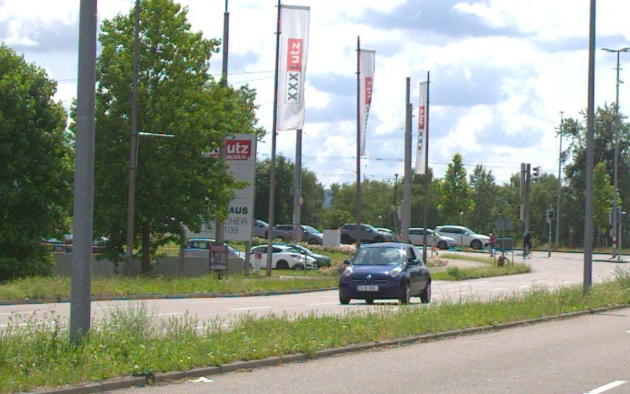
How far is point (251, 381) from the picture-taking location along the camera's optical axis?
20419 millimetres

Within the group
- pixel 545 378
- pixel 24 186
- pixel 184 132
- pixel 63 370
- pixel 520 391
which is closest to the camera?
pixel 63 370

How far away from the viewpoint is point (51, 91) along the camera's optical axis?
6288 centimetres

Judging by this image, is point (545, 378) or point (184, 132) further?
point (184, 132)

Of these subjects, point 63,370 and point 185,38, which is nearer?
point 63,370

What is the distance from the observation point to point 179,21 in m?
75.3

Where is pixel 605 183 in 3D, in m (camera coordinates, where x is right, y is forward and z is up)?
(6.64, 48.71, 0.30)

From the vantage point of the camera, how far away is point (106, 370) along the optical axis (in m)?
18.5

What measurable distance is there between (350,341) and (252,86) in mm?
51381

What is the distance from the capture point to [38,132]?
61775mm

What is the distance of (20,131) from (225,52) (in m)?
14.9

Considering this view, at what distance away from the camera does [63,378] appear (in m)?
17.7

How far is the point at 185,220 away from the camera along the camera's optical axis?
243 ft

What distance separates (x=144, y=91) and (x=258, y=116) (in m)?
4.35

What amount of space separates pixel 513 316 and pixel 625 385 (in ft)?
40.3

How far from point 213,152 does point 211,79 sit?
3043 millimetres

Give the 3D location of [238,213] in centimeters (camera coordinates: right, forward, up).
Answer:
(-270, 7556, -59)

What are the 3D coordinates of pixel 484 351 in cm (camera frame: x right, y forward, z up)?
(212, 2670, -193)

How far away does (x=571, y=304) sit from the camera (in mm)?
40010

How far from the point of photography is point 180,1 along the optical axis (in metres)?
74.7

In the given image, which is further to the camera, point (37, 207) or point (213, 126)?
point (213, 126)

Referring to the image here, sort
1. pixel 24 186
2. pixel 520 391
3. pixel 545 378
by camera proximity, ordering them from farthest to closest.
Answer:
pixel 24 186 > pixel 545 378 > pixel 520 391

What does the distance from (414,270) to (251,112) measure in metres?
24.5
